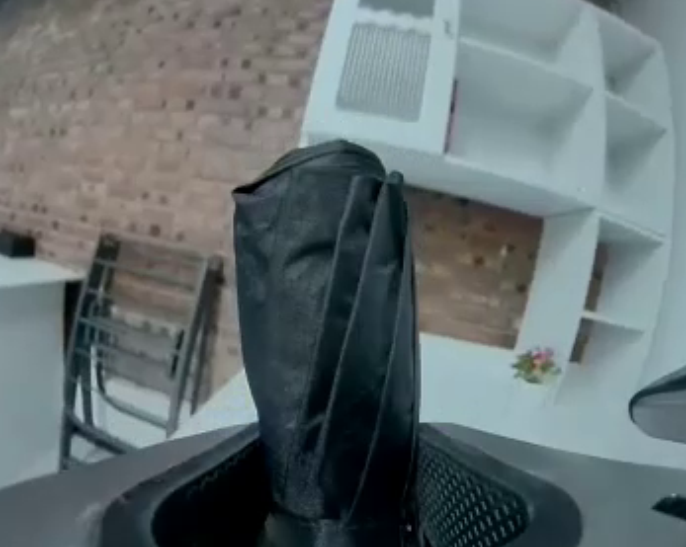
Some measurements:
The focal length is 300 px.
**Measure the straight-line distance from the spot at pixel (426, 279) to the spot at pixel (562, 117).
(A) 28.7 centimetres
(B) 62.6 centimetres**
(B)

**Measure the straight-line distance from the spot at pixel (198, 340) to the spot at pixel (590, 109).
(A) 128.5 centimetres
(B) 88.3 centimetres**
(A)

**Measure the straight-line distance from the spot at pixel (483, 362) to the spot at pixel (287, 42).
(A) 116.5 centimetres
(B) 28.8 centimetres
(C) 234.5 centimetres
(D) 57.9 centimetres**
(A)

